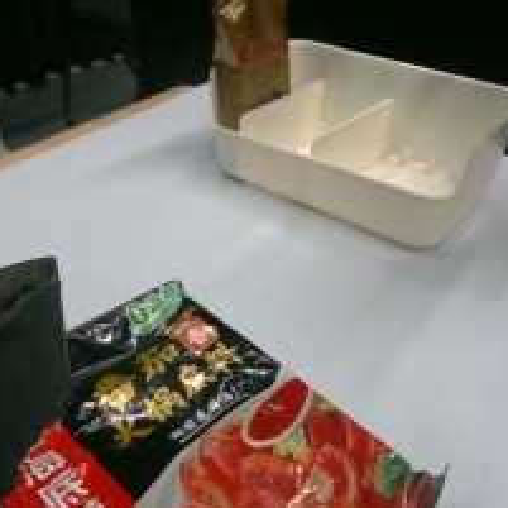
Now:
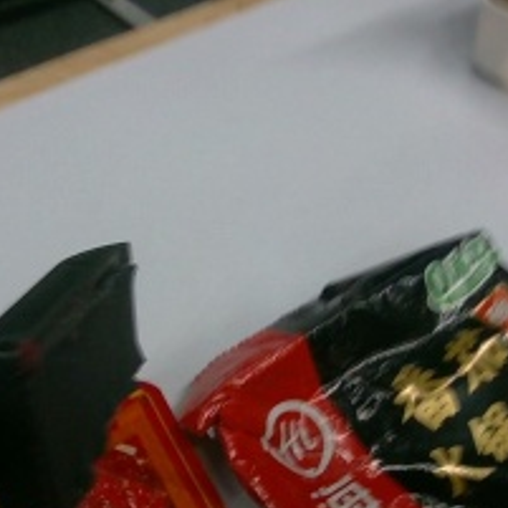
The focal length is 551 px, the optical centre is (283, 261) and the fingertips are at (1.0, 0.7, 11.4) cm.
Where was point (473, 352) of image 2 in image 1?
[154, 356]
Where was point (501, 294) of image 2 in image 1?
[186, 316]
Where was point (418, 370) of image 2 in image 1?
[114, 375]
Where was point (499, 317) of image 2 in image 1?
[179, 331]
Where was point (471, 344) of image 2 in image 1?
[154, 351]
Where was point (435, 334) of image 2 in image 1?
[136, 350]
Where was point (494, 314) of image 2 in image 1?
[178, 330]
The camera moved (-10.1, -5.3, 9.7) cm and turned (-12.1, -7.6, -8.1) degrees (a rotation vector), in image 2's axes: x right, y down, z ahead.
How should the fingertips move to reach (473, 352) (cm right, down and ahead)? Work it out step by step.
In image 1: (154, 356)
Lens distortion: small
Corrected for the turn = (154, 356) rotated by (12.1, 7.6, 8.1) degrees = (227, 225)
Disparity in x = 227 - 473 = -246 px
Pixels from centre = 227 - 283 = -56 px
Depth = (focal length × move right - pixels from centre × move ahead) / disparity = (551 × (-10.1) - (-56) × 9.7) / (-246) = (-5565.1 - (-543.2)) / (-246) = -5021.9 / (-246) = 20.4 cm
Right of the camera = (x - centre x) × depth / focal length = (473 - 283) × 20.4 / 551 = 7.0 cm
Down from the camera = (y - centre y) × depth / focal length = (352 - 261) × 20.4 / 551 = 3.4 cm
Offset = (right, down, depth) - fingertips = (7.0, 3.4, 20.4) - (1.0, 0.7, 11.4) = (6.0, 2.7, 9.0) cm
Between the fingers? no
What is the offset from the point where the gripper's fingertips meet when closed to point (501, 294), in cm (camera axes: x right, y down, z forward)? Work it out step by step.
In image 1: (186, 316)
Lens distortion: small
Corrected for the turn = (186, 316) rotated by (12.1, 7.6, 8.1) degrees = (261, 191)
Disparity in x = 261 - 501 = -240 px
Pixels from centre = 261 - 283 = -22 px
Depth = (focal length × move right - pixels from centre × move ahead) / disparity = (551 × (-10.1) - (-22) × 9.7) / (-240) = (-5565.1 - (-213.4)) / (-240) = -5351.7 / (-240) = 22.3 cm
Right of the camera = (x - centre x) × depth / focal length = (501 - 283) × 22.3 / 551 = 8.8 cm
Down from the camera = (y - centre y) × depth / focal length = (294 - 261) × 22.3 / 551 = 1.3 cm
Offset = (right, down, depth) - fingertips = (8.8, 1.3, 22.3) - (1.0, 0.7, 11.4) = (7.8, 0.6, 10.9) cm
Between the fingers? no
